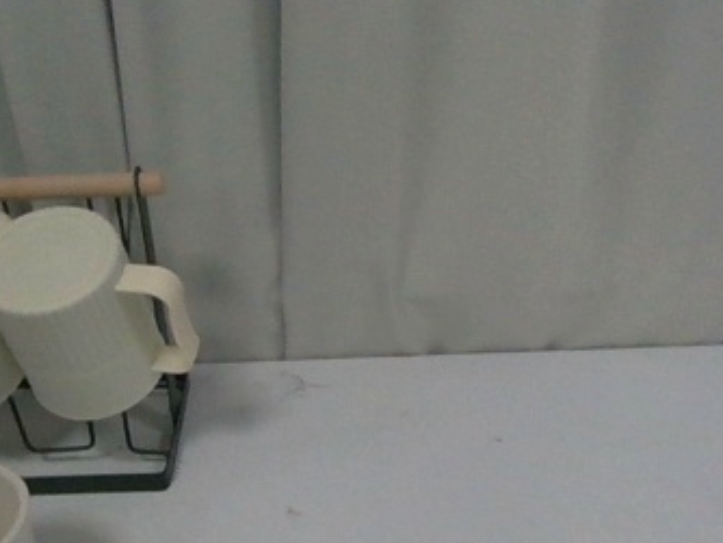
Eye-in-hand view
- What distance is the surface at (11,338) from the camera at? I need it in cm.
- The surface at (11,338) sits about 43.0 cm away.
- For this photo, is the surface at (340,249) or the surface at (59,401) closer to the camera?
- The surface at (59,401), I think.
- Work out how far the surface at (596,271) is from the camera's viewpoint. I need it in cm.
- Close to 61.6 cm.
- How far is the surface at (416,479) from me, looking through this camera? I need it in cm.
- 52.1 cm, roughly.
- How far from the camera would you say the surface at (221,115) is? I need it in cm.
- The depth is 53.4 cm.
